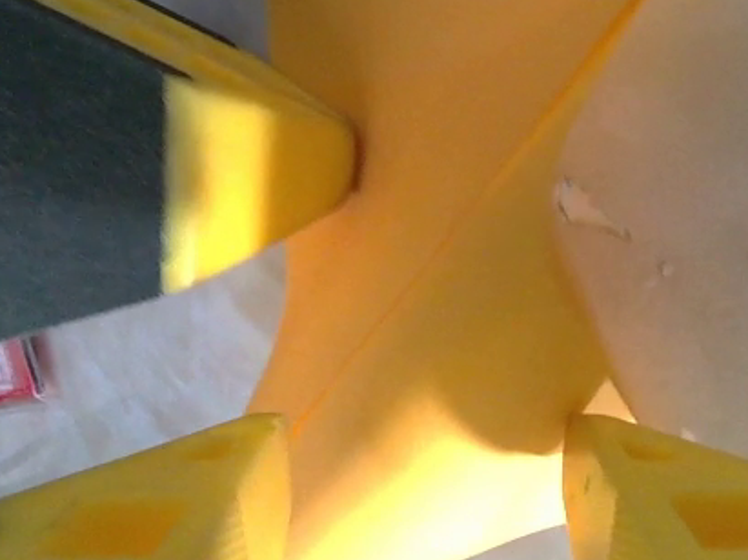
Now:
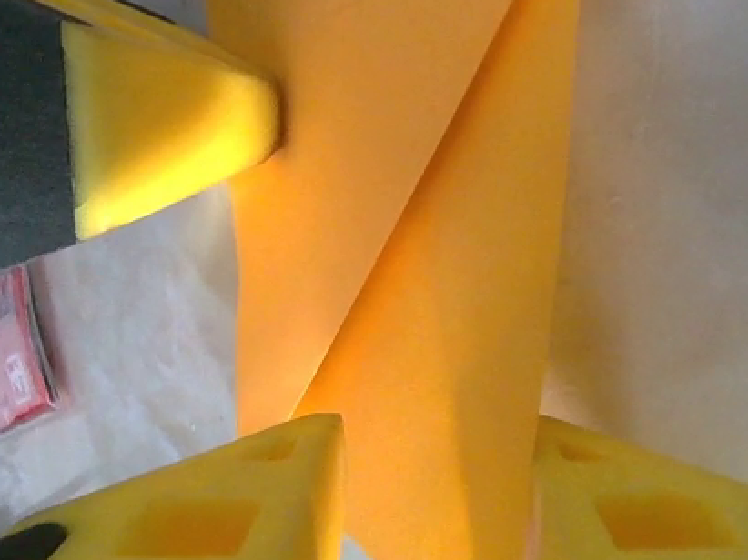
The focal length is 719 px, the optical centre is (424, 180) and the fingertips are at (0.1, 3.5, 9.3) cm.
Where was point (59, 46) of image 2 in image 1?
[159, 99]
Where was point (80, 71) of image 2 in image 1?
[180, 126]
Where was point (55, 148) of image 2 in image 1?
[146, 201]
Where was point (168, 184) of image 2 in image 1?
[250, 237]
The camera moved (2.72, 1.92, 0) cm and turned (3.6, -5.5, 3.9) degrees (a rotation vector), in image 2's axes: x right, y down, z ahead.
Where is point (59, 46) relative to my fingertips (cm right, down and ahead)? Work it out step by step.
In image 1: (159, 99)
Lens distortion: small
Without the rotation = (159, 99) rotated by (-3.6, 5.5, -3.9) degrees = (233, 161)
Disparity in x = 233 - 59 = 174 px
Pixels from centre = 233 - 424 = -191 px
Depth = (focal length * move right - pixels from centre * move ahead) / disparity = (719 * 2.72 - (-191) * 0) / 174 = (1955.68 - 0) / 174 = 1955.68 / 174 = 11.2 cm
Right of the camera = (x - centre x) * depth / focal length = (59 - 424) * 11.2 / 719 = -5.7 cm
Down from the camera = (y - centre y) * depth / focal length = (46 - 180) * 11.2 / 719 = -2.1 cm
Offset = (right, down, depth) - fingertips = (-5.7, -2.1, 11.2) - (0.1, 3.5, 9.3) = (-5.8, -5.6, 1.9) cm
If I closed now, would that point be between the fingertips? no
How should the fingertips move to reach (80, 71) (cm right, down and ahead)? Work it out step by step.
In image 1: (180, 126)
Lens distortion: small
Without the rotation = (180, 126) rotated by (-3.6, 5.5, -3.9) degrees = (254, 186)
Disparity in x = 254 - 80 = 174 px
Pixels from centre = 254 - 424 = -170 px
Depth = (focal length * move right - pixels from centre * move ahead) / disparity = (719 * 2.72 - (-170) * 0) / 174 = (1955.68 - 0) / 174 = 1955.68 / 174 = 11.2 cm
Right of the camera = (x - centre x) * depth / focal length = (80 - 424) * 11.2 / 719 = -5.4 cm
Down from the camera = (y - centre y) * depth / focal length = (71 - 180) * 11.2 / 719 = -1.7 cm
Offset = (right, down, depth) - fingertips = (-5.4, -1.7, 11.2) - (0.1, 3.5, 9.3) = (-5.5, -5.2, 1.9) cm
If I closed now, would that point be between the fingertips? no
